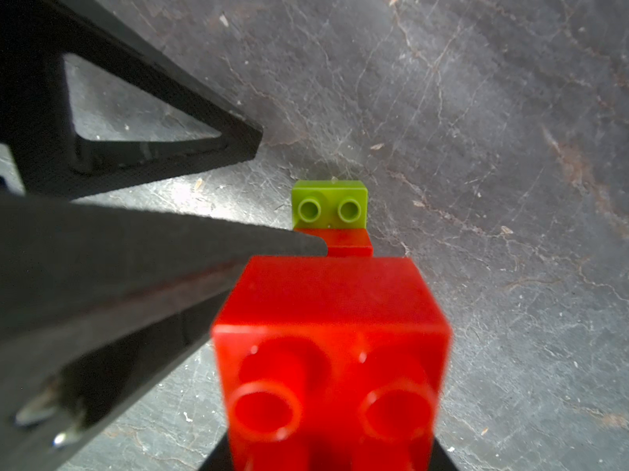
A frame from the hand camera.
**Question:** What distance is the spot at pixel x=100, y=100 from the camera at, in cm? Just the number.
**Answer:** 12.1

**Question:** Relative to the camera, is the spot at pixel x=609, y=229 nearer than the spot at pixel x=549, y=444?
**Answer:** yes

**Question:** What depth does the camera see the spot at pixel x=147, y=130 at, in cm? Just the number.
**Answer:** 12.4

